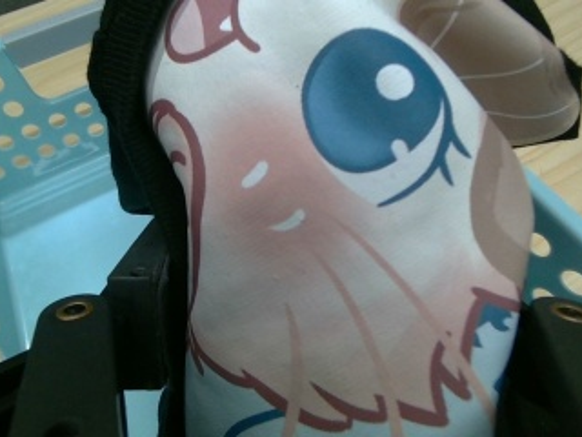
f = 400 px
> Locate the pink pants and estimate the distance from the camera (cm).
No pink pants visible
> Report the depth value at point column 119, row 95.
6.7 centimeters
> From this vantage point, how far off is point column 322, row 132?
5.5 centimeters
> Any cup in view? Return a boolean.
False
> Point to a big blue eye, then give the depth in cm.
column 362, row 111, 5.5 centimeters
